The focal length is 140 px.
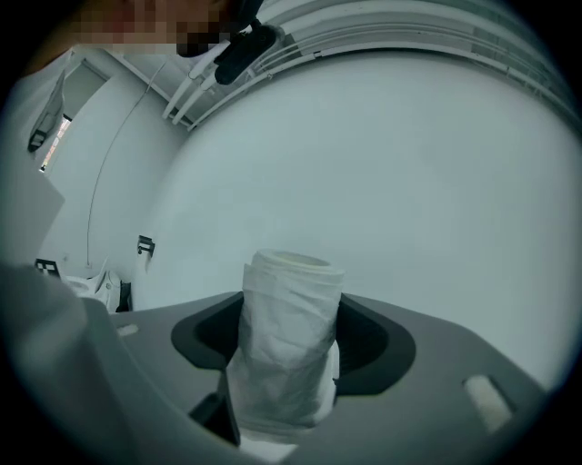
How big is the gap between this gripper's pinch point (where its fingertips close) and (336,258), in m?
0.134

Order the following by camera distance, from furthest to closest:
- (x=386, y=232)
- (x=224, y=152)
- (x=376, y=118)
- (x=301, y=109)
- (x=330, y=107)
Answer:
(x=224, y=152), (x=301, y=109), (x=330, y=107), (x=376, y=118), (x=386, y=232)

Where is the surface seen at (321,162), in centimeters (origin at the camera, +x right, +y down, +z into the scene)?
(6.9, -15.7, 29.3)

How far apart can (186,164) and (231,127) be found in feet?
1.678

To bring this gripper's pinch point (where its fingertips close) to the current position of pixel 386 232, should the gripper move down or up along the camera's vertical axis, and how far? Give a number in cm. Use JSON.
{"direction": "up", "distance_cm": 5.0}

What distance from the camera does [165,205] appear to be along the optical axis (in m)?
0.820

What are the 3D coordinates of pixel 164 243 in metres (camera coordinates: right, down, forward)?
(-0.696, 0.074, 0.592)

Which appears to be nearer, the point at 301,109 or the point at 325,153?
the point at 325,153

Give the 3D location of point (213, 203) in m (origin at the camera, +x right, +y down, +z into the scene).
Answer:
(-0.274, -0.093, 0.440)

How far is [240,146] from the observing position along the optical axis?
0.503 meters

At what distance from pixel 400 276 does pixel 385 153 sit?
241 millimetres

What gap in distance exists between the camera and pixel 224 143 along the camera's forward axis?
2.019ft

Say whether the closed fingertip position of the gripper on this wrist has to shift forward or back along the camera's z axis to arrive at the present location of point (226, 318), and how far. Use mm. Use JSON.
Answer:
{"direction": "back", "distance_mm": 45}

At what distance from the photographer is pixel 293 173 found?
12.52 inches

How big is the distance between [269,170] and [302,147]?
109mm

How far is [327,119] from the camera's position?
0.338 meters

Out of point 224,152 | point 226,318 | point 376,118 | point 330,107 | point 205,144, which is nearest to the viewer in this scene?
point 226,318

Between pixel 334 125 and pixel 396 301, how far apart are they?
42.5 centimetres

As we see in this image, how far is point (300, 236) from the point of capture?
0.256m

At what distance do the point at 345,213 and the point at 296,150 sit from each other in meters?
0.233

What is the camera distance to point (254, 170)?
393 millimetres

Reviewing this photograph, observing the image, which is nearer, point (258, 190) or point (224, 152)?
point (258, 190)

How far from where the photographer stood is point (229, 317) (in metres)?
0.064

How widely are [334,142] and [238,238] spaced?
336 millimetres

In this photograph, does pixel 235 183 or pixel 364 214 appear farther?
pixel 235 183

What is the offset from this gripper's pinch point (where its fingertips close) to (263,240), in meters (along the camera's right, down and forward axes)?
(-0.053, -0.032, 0.184)

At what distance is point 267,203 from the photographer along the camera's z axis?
0.320 metres
